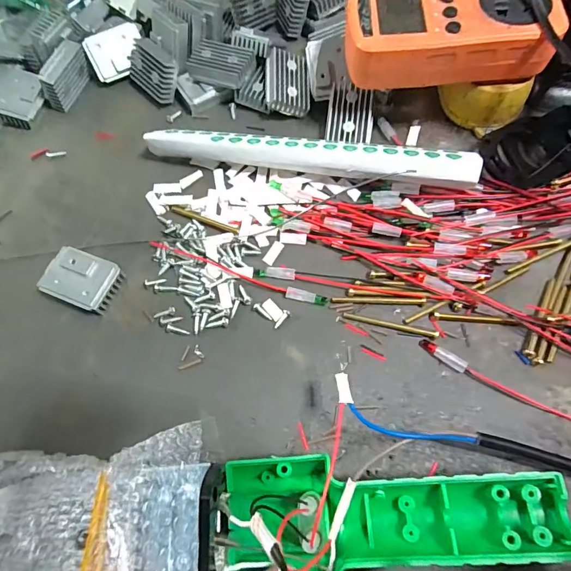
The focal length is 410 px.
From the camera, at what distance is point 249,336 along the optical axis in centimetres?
25.1

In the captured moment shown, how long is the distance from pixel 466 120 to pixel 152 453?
0.30 metres

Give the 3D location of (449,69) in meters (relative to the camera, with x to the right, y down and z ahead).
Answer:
(0.103, -0.136, 0.258)

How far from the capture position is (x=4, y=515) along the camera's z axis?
0.20 metres

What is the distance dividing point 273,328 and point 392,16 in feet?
0.68

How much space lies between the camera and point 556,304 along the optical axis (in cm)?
24.8

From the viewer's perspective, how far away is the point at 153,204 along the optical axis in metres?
0.29

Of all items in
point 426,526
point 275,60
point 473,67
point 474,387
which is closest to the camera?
point 426,526

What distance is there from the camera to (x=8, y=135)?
32.8cm

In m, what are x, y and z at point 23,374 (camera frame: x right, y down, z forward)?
(-0.160, 0.054, 0.249)

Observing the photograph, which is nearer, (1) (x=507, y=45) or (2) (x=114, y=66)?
(1) (x=507, y=45)

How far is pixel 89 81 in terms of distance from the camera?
34.8cm

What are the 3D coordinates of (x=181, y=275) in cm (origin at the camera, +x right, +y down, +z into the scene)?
(-6.8, -0.7, 26.6)

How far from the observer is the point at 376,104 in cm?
32.5

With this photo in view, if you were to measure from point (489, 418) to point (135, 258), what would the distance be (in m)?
0.24

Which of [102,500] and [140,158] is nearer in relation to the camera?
[102,500]

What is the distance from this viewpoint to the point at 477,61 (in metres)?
0.25

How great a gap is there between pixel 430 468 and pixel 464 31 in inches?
9.94

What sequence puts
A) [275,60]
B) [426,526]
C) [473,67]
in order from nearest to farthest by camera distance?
[426,526], [473,67], [275,60]

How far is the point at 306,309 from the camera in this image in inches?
10.04

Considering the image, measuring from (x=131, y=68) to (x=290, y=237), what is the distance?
206 mm

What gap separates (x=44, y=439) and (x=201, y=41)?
30.1 cm

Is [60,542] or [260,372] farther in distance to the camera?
[260,372]
